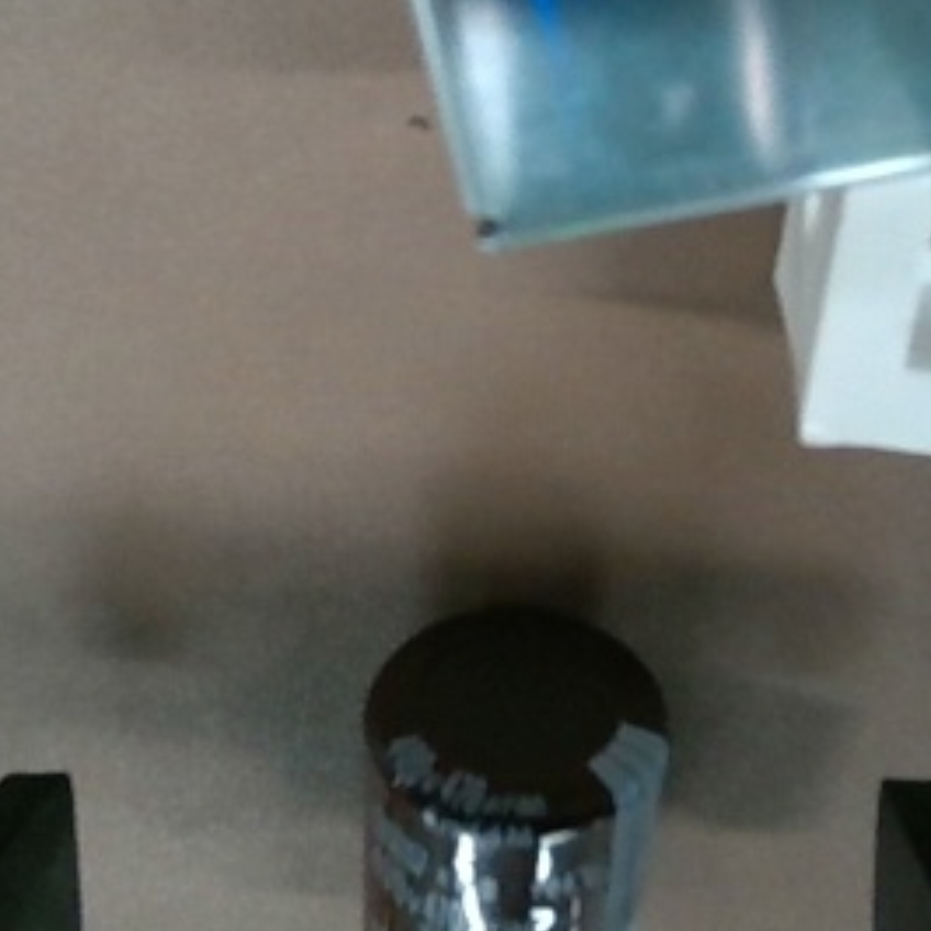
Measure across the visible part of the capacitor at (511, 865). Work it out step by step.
Real size ≈ 2.7 cm
Edge pixels: (365, 862), (641, 869)
Size in the image = √((641 − 365)² + (869 − 862)²) = 276 px
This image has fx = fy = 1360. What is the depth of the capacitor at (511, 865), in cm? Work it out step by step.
Depth = focal length × real size / size in the image = 1360 × 2.7 / 276 = 13.3 cm
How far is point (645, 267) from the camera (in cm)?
12.7
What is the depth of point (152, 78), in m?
0.12
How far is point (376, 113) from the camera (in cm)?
12.0
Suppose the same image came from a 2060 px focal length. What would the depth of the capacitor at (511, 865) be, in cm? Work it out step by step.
Depth = focal length × real size / size in the image = 2060 × 2.7 / 276 = 20.2 cm
